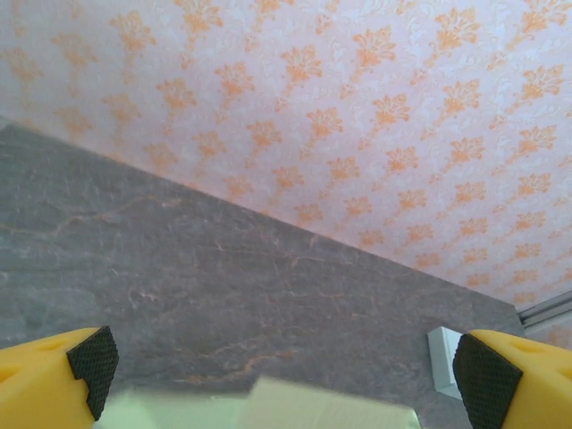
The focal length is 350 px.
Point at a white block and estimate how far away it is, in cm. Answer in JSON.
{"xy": [442, 357], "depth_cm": 60.8}
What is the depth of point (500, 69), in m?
0.443
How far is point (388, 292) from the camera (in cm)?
68.9
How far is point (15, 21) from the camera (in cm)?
45.6
